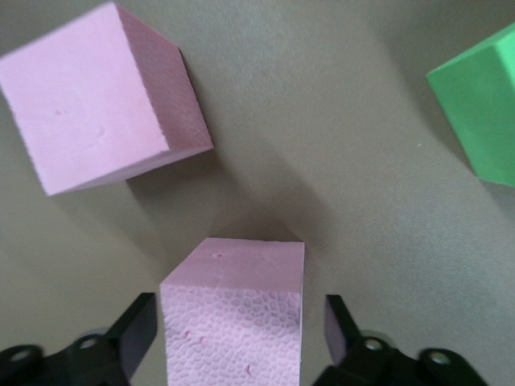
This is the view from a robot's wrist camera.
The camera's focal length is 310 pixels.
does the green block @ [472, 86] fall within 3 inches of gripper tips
No.
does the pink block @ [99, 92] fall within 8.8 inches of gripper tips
Yes.
